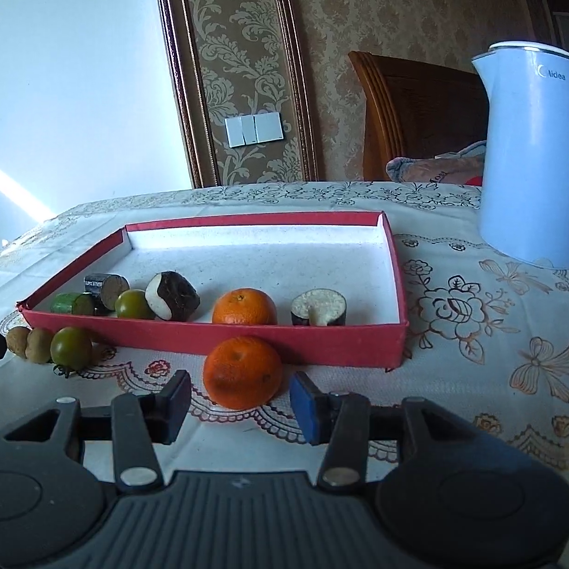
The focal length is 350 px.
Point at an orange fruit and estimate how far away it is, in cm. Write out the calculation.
Position in the image: (243, 371)
Edge pixels: (203, 383), (281, 363)
Size in pixels = sqrt((281 - 203)**2 + (383 - 363)**2) = 81 px
True size ~ 4.4 cm
Depth = focal length * true size / size in pixels = 350 * 4.4 / 81 = 19.0 cm
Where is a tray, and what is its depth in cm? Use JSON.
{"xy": [285, 256], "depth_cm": 34.4}
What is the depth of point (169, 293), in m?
0.257
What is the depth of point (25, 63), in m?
0.703
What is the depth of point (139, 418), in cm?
7.8
